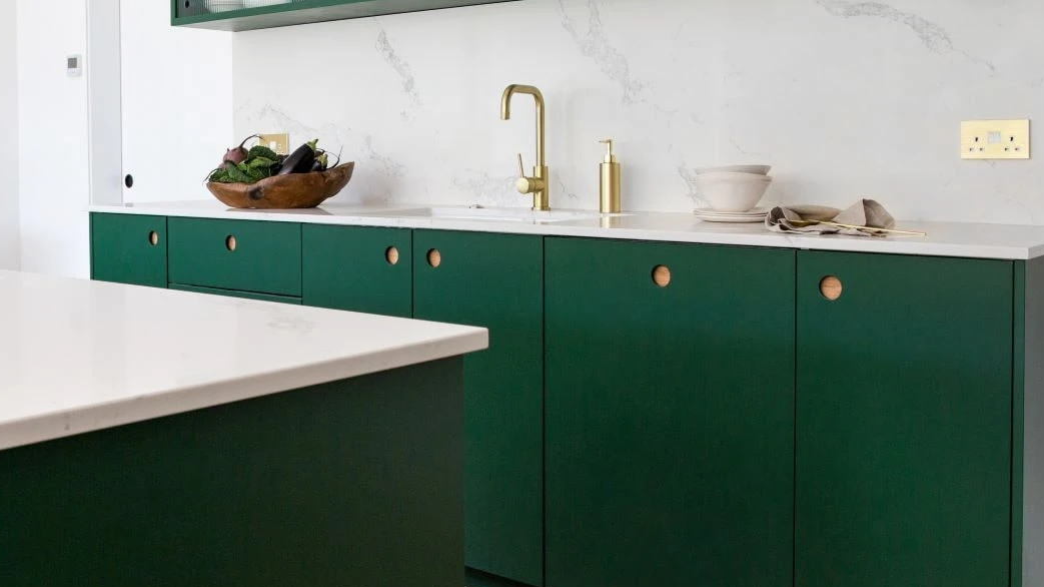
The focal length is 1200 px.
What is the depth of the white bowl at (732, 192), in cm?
262.5
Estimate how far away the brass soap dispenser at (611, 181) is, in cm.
305.0
